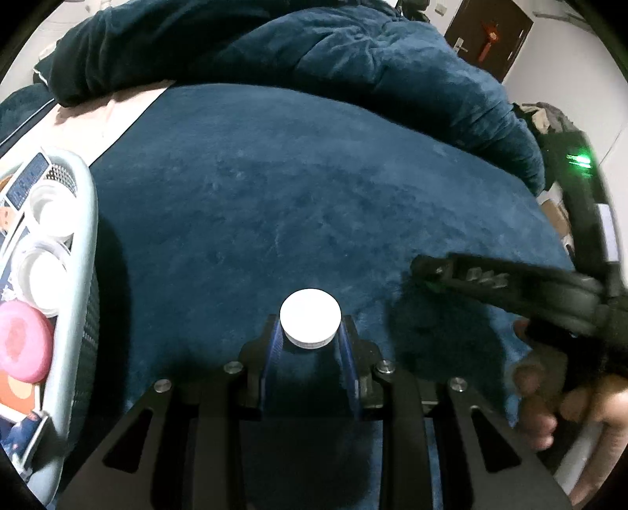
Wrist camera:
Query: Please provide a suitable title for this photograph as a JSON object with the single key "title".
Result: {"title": "A Gripper Reaching for a Small Round Object on Plush Fabric"}
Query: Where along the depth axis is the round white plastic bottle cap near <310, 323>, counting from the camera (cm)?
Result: 12.4
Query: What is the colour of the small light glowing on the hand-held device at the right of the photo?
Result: Green
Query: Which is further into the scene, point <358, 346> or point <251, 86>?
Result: point <251, 86>
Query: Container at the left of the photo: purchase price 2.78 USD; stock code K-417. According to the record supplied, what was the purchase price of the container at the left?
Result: 2.78 USD
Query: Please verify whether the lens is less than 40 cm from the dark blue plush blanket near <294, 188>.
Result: Yes.
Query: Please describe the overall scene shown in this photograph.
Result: The photograph looks across a surface covered in plush fabric, with a bunched, padded covering towards the back and a door visible in the upper right. A gripper's jaws extend from the bottom edge around a small round object, while a container of assorted items stands at the left. At the right, a person's hand holds a black device.
